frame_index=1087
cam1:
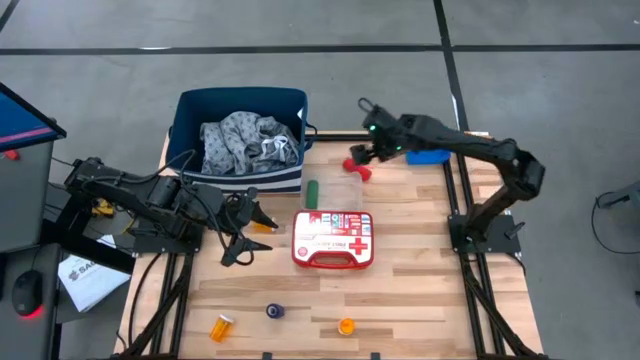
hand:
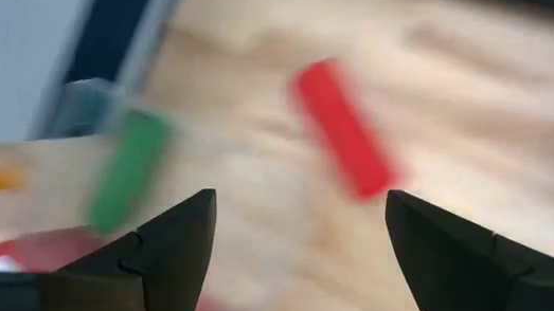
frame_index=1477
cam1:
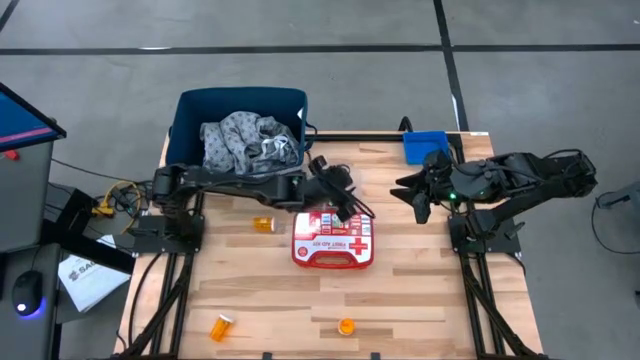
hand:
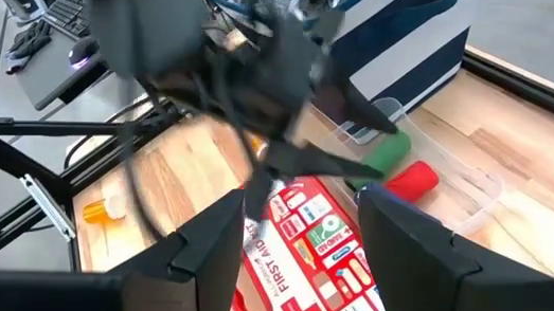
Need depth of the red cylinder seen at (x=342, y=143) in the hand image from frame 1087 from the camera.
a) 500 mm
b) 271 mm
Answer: b)
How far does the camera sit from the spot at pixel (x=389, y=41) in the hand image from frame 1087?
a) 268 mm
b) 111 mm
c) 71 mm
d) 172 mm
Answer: a)
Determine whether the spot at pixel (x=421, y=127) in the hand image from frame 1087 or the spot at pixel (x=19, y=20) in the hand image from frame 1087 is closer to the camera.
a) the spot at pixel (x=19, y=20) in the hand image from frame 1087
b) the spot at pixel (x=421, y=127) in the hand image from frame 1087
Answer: a)
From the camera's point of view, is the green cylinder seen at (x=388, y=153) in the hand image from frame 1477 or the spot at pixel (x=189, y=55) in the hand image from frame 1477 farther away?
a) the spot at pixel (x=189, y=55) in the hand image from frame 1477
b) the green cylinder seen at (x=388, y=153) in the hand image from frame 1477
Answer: b)
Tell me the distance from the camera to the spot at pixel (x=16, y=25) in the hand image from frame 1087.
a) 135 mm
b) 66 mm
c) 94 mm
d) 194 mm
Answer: d)
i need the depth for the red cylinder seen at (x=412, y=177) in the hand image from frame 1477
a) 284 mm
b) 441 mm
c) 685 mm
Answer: b)
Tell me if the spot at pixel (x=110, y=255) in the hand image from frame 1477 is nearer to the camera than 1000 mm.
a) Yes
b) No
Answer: a)
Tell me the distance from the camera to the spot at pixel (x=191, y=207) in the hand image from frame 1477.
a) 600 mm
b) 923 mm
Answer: a)
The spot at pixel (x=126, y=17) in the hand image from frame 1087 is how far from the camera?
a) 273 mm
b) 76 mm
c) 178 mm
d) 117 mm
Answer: a)
